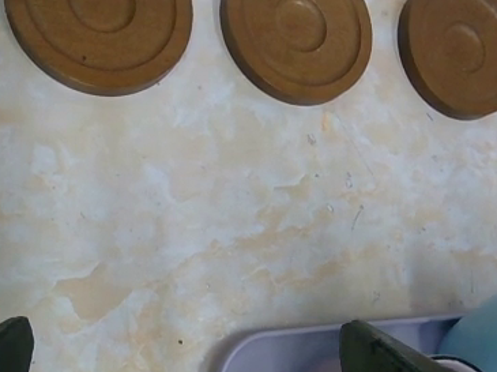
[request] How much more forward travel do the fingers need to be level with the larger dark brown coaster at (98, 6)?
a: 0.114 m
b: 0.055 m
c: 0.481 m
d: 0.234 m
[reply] d
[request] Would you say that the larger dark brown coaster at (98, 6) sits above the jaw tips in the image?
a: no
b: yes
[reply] b
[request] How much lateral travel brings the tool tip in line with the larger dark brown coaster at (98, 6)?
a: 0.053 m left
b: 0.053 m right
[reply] a
